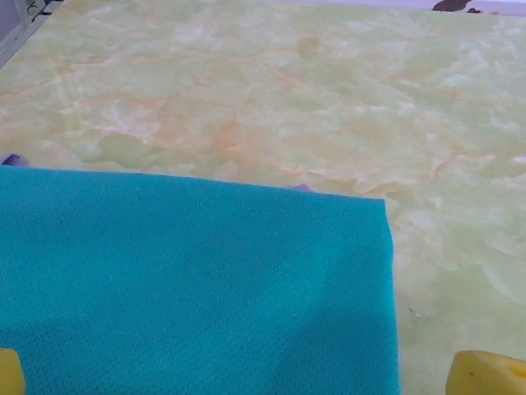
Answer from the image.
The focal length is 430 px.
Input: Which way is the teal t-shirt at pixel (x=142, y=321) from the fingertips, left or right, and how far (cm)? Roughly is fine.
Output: left 3cm
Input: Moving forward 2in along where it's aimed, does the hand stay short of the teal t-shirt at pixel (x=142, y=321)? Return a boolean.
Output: false
